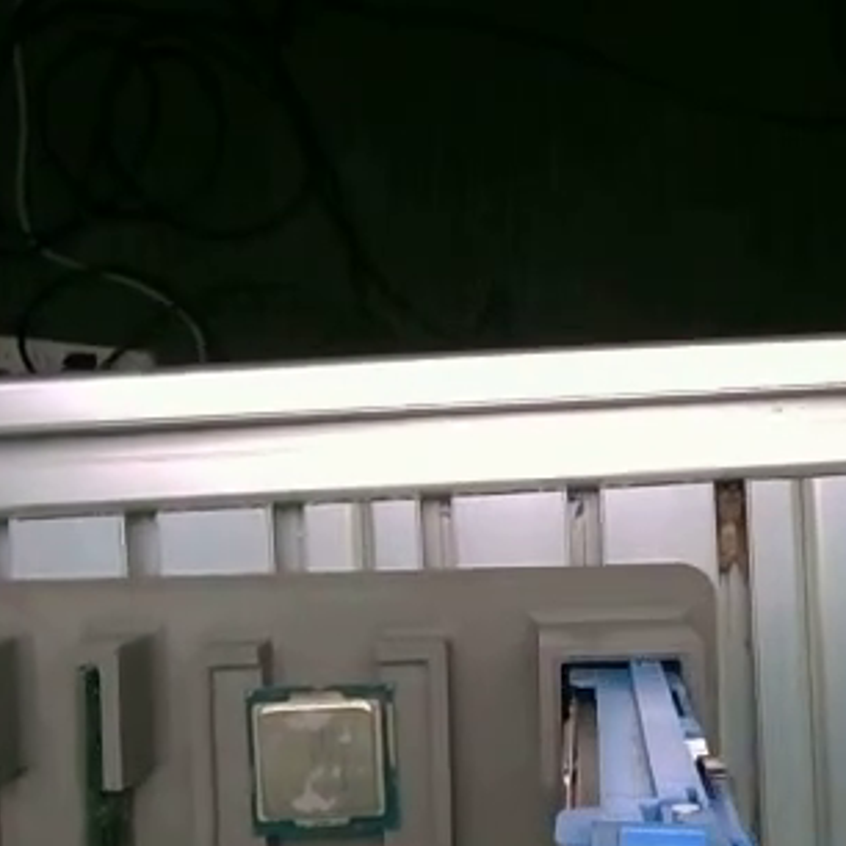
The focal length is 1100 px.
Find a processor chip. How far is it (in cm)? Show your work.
Position in the image: (322, 742)
Opposite edges: (318, 690), (324, 831)
Span in pixels = sqrt((324 - 318)^2 + (831 - 690)^2) = 141 px
Physical span ≈ 3.6 cm
Depth = focal length * physical span / span in pixels = 1100 * 3.6 / 141 = 28.1 cm
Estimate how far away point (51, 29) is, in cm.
110.7
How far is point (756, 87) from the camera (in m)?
1.132
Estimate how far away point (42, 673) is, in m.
0.281
